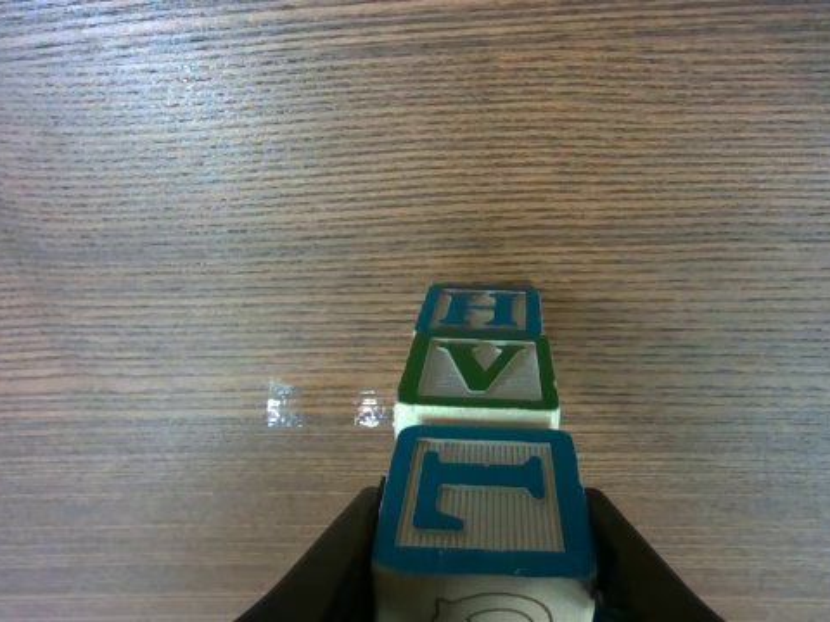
Query: Along the approach vector, what's the offset from the TCP to the blue-faced top cube at (495, 310), in inches?
Result: About 2.0in, forward only.
Query: lateral/vertical alignment correction for the blue-faced top cube at (495, 310)
Report lengths in inches.
Result: Translate 0.1in right and 0.6in up.
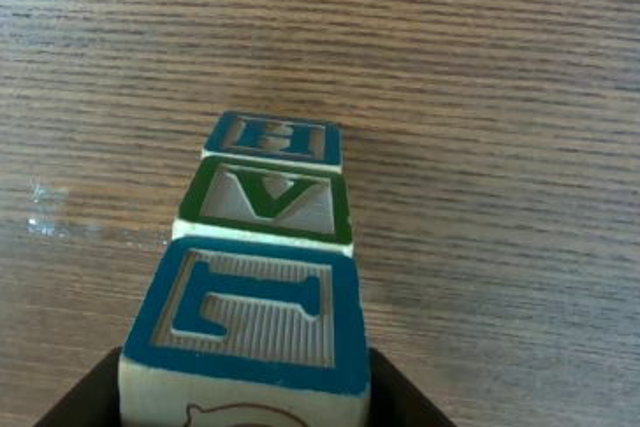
Query: Along the approach vector, what's the offset from the TCP to the top cube, in inches?
Result: About 1.8in, forward only.
Query: lateral/vertical alignment correction for the top cube
Report lengths in inches.
Result: Translate 0.4in right and 0.9in up.
